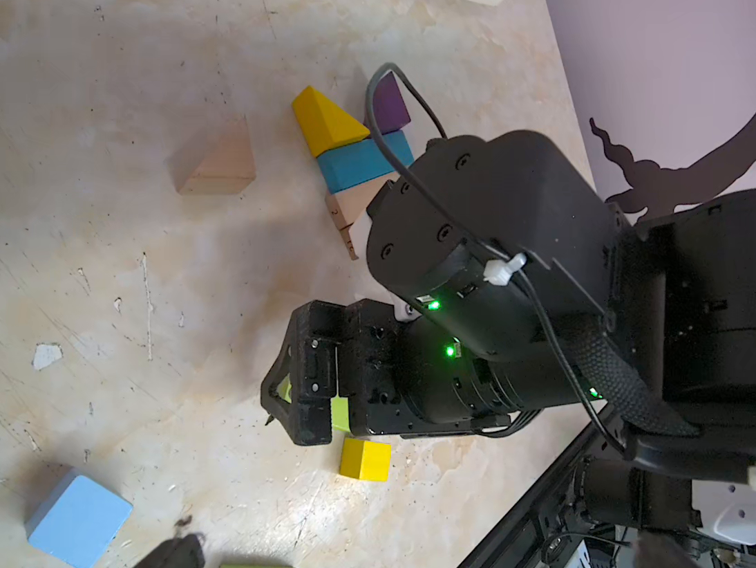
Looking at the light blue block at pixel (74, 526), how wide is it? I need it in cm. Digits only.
3.3
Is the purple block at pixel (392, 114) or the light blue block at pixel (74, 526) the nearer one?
light blue block
